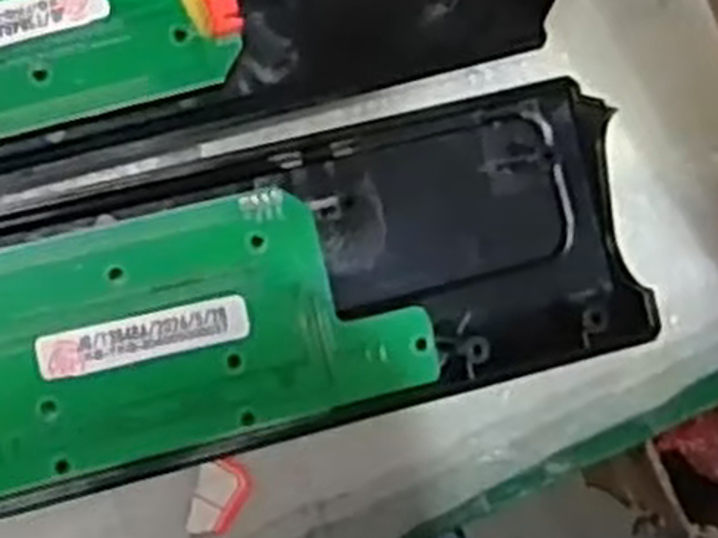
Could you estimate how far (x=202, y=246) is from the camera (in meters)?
0.27

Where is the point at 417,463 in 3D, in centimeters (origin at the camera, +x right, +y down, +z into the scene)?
(1.4, 4.9, 29.5)

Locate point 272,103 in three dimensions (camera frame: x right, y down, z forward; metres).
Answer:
(-0.022, -0.041, 0.281)

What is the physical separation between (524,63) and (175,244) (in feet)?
0.34

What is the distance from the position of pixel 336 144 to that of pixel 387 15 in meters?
0.04

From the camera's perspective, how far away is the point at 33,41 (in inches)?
10.19

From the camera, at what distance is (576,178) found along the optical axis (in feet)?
0.97

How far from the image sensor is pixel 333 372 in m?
0.27

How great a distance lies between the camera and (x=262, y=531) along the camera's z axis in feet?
0.94

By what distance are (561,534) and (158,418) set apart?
3.273 feet

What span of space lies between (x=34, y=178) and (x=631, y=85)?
0.16 metres

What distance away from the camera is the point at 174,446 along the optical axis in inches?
10.52

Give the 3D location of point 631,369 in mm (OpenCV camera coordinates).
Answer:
(71, 26, 311)

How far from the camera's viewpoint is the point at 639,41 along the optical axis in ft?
1.00

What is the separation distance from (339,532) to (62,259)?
0.10 metres

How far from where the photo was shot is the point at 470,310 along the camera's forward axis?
0.951 ft

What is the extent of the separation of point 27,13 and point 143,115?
0.04 metres

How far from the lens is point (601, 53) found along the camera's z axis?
12.00 inches
